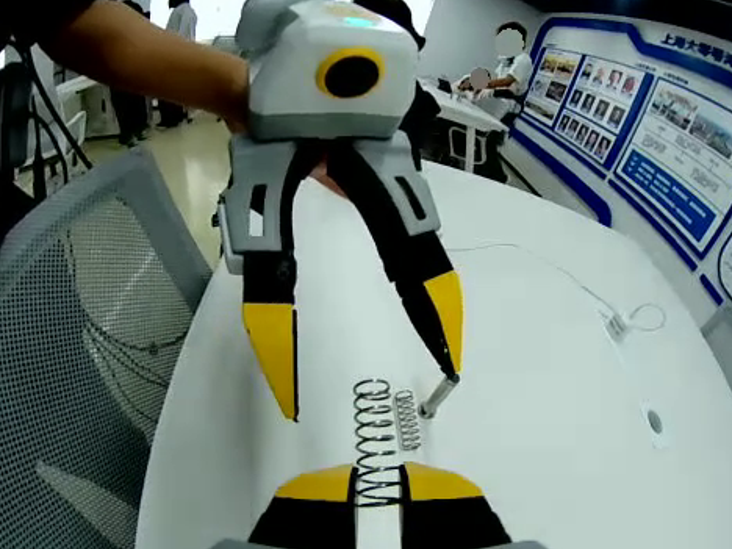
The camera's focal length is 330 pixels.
Q: Can you tell if the loose spring seen at (407, 418) is closer to the camera than point (638, 258)? Reply YES or NO.
A: YES
Q: Looking at this photo, what's the depth of point (190, 166)? Reply in plain English.
A: The distance between the lens and point (190, 166) is 2259 millimeters.
Q: Depth reading at point (276, 360)? Reply in plain English.
A: Point (276, 360) appears at a camera distance of 121 millimeters.
Q: Between point (448, 66) and point (329, 412), what's closest to the camera? Reply in plain English.
A: Looking at point (448, 66) and point (329, 412), what sits nearer the lens is point (329, 412).
